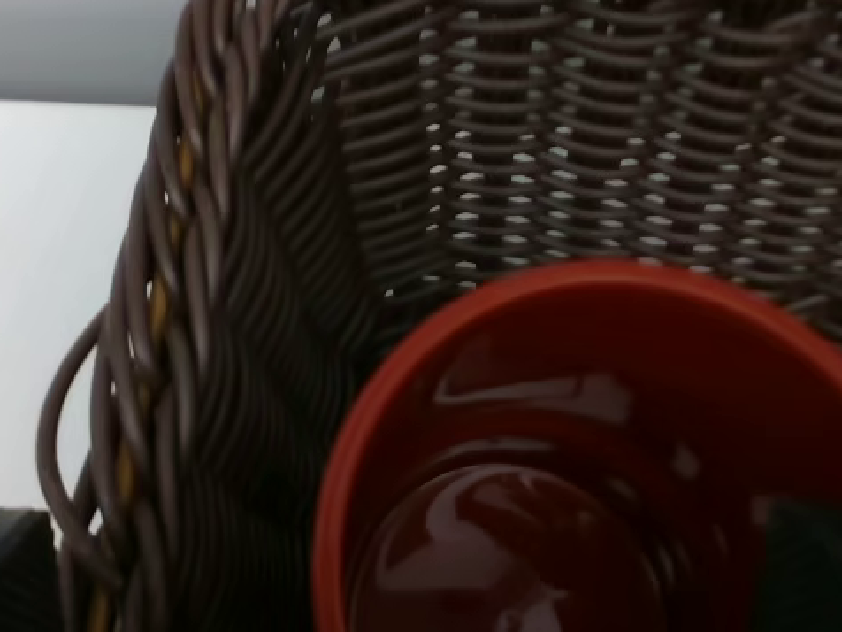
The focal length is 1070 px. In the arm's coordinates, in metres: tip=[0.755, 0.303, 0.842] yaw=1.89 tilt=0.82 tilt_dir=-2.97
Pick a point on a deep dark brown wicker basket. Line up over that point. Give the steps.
Deep dark brown wicker basket: pixel (434, 91)
Going straight down, the gripper lands at: (321, 622)
Gap right in the image ≈ 0.014 m
Gap up in the image ≈ 0.091 m
Image right, in the arm's axes = (cos(yaw), sin(yaw)) = (cos(1.89), sin(1.89)) = (-0.314, 0.949)
Image up, in the arm's axes = (-sin(yaw), cos(yaw)) = (-0.949, -0.314)
Move = gap right * image right + gap up * image up = 0.014 * (-0.314, 0.949) + 0.091 * (-0.949, -0.314) = (-0.091, -0.015) m
Target = tip + move = (0.755, 0.303) + (-0.091, -0.015) = (0.664, 0.288) m
Length of the move = sqrt((-0.091)^2 + (-0.015)^2) = 0.092 m
Lined up to begin with (within 0.02 m)? 0.092 >= 0.02, so no
